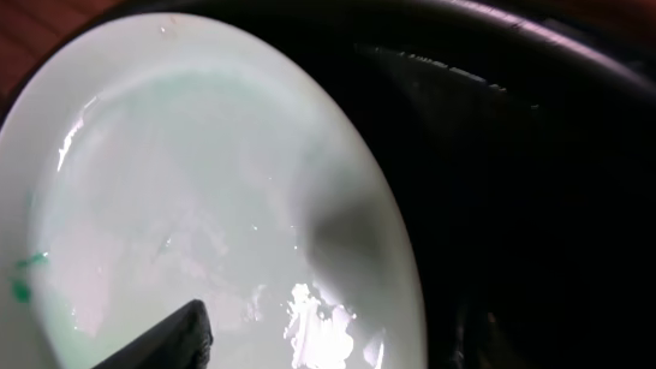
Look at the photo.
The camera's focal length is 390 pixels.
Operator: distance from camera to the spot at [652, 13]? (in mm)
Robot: Depth: 94 millimetres.
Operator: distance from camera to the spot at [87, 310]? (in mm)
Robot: Depth: 171 millimetres.
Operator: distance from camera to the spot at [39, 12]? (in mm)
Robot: Depth: 187 millimetres.
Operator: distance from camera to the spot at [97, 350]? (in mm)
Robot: Depth: 169 millimetres.
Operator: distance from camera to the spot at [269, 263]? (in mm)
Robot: Depth: 130 millimetres.
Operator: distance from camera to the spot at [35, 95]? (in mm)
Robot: Depth: 149 millimetres.
